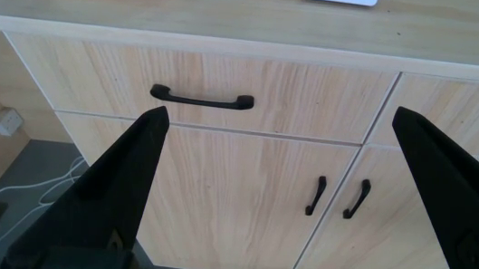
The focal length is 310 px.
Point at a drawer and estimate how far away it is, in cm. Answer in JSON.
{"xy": [319, 100], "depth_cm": 36.7}
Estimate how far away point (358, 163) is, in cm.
45.5
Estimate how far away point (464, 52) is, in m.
0.34
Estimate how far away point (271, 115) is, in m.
0.39
